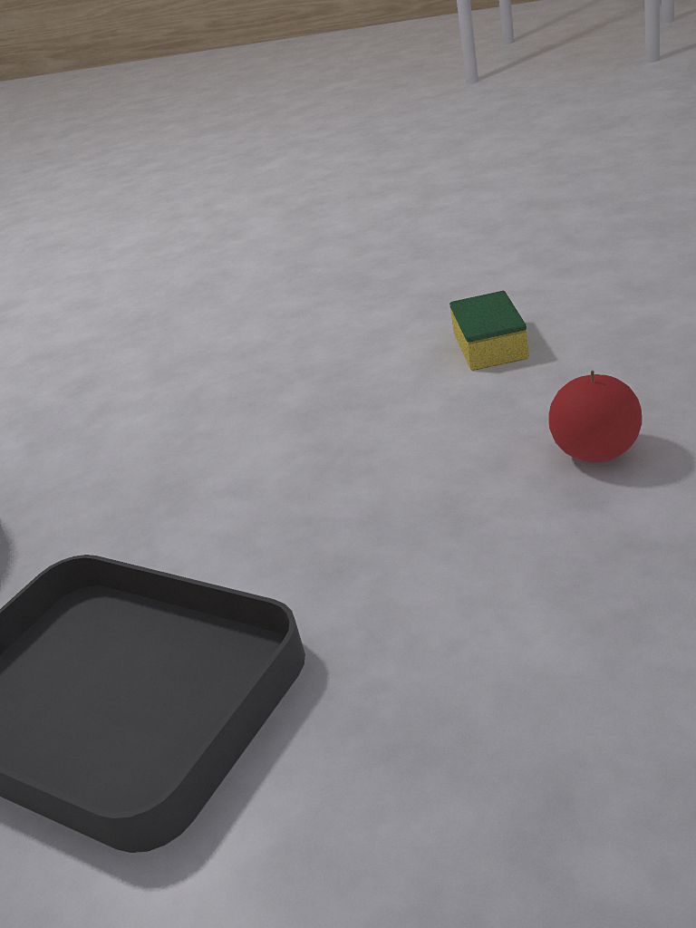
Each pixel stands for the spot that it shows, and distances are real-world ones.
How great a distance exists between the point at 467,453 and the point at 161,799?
41.9 centimetres

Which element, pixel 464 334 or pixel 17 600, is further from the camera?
pixel 464 334

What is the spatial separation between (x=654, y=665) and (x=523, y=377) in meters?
0.399

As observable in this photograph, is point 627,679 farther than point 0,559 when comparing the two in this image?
No

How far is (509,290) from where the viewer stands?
1104 millimetres

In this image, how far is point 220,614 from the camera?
2.306 ft

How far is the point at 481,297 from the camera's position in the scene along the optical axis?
1008 millimetres

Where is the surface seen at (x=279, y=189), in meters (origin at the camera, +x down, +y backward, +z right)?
(-0.483, -1.637, -0.121)

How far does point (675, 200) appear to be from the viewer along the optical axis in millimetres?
1241

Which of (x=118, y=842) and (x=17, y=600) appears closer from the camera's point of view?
(x=118, y=842)

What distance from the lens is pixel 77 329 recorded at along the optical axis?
1.263 m

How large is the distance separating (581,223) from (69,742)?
3.081 ft

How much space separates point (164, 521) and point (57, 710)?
0.220 meters

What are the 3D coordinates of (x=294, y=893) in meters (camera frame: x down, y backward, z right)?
(0.234, -0.507, -0.029)

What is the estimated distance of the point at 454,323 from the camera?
1.007m

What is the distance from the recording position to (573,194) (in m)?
1.336

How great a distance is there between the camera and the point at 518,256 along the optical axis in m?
1.186
